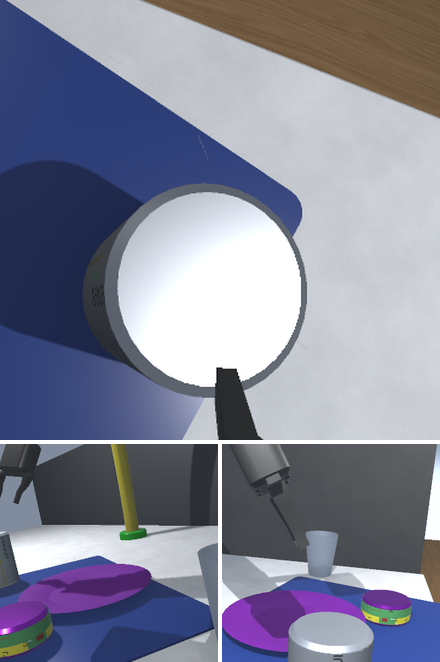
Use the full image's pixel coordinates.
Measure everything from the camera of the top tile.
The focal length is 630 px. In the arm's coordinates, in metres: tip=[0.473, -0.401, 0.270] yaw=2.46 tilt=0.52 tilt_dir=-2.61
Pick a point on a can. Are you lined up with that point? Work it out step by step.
Can: pixel (197, 289)
Where the gripper would land: (58, 342)
Error right in the image ≈ 0.042 m
Error up in the image ≈ 0.024 m
Image right, in the arm's axes = (cos(yaw), sin(yaw)) = (cos(2.46), sin(2.46)) = (-0.777, 0.630)
Image up, in the arm's axes = (-sin(yaw), cos(yaw)) = (-0.630, -0.777)
Move = error right × image right + error up × image up = 0.042 × (-0.777, 0.630) + 0.024 × (-0.630, -0.777) = (-0.048, 0.008) m
New position = tip + move = (0.473, -0.401) + (-0.048, 0.008) = (0.425, -0.393) m
Length of the move = √((-0.048)² + 0.008²) = 0.049 m
Lined up (within 0.02 m)? 0.049 ≥ 0.02, so no
